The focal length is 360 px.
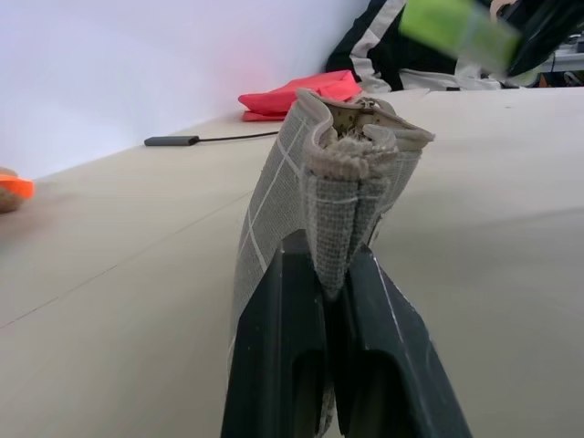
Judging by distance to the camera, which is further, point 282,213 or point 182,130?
point 182,130

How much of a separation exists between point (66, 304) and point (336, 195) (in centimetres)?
24.4

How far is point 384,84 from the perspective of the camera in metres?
0.887

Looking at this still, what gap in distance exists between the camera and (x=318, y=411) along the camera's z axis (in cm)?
6.3

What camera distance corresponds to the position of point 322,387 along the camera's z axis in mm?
61

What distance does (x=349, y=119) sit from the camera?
12.2 centimetres

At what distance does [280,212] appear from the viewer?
13.6cm

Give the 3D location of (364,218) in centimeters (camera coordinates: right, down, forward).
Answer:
(1.3, 0.0, 6.3)

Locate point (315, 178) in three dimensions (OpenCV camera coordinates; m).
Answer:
(0.004, -0.007, 0.062)

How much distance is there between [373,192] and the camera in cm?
6.1

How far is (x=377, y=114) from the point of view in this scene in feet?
0.407

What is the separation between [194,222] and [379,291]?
11.12 inches

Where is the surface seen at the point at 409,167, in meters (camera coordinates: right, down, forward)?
(0.037, -0.016, 0.113)

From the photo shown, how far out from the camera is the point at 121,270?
0.880 ft

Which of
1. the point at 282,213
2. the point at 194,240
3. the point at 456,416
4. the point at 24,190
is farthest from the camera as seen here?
the point at 24,190

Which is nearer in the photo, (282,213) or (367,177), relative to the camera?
(367,177)

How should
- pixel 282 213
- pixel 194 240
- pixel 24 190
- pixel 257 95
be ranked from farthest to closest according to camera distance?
pixel 257 95, pixel 24 190, pixel 194 240, pixel 282 213

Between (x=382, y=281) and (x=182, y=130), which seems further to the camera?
(x=182, y=130)

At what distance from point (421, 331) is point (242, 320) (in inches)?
1.20

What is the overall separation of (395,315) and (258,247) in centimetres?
8.9

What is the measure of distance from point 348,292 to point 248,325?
0.059 ft

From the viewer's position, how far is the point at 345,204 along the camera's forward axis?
6.1 cm

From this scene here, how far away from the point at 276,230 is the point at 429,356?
0.273 ft
